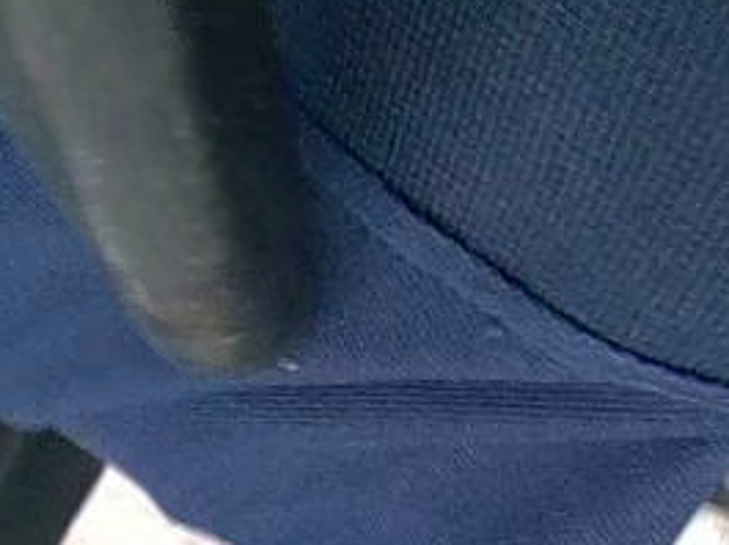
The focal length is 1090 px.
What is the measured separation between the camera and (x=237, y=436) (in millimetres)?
128

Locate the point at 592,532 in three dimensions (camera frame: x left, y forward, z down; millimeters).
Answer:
(-25, 114, 28)

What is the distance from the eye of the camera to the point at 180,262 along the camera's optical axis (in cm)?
8.3

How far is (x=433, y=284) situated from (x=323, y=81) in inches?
0.74

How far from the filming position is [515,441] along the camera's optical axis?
112mm

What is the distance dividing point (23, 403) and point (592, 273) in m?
0.08

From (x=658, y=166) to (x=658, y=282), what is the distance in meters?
0.01

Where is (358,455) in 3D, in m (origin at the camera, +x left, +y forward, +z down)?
(0.001, 0.123, 0.021)

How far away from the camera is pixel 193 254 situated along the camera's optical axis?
0.08 metres

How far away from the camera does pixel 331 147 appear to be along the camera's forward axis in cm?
9.3

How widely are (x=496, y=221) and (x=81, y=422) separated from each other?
0.07 metres

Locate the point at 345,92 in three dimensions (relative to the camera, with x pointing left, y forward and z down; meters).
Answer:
(0.001, 0.090, -0.014)

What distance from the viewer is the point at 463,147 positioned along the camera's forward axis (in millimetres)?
87

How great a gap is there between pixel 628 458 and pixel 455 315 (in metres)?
0.03

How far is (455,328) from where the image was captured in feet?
0.32

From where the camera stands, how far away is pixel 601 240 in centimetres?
8.6

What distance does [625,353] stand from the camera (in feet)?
0.30
